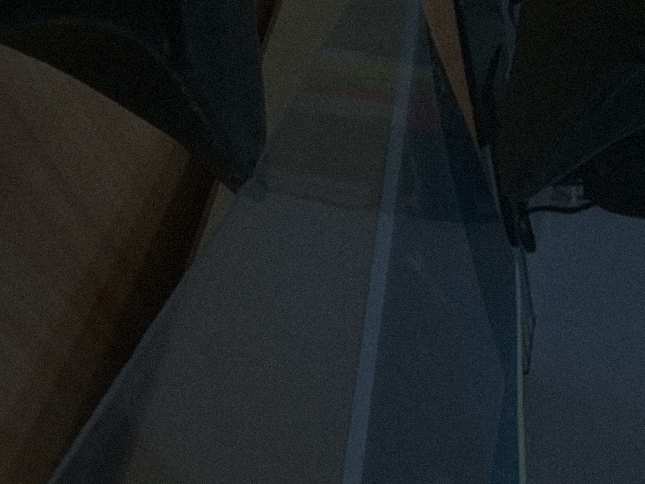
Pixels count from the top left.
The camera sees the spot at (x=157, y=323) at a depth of 0.185 metres.
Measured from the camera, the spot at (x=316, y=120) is 0.263 metres away.
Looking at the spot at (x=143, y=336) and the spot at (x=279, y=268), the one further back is the spot at (x=279, y=268).
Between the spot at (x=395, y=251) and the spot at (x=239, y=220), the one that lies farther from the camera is the spot at (x=395, y=251).
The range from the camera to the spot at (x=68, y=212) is 0.165 metres.
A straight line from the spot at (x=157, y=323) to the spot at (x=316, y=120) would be 0.108 metres long.
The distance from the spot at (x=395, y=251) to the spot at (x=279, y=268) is 0.093 metres.
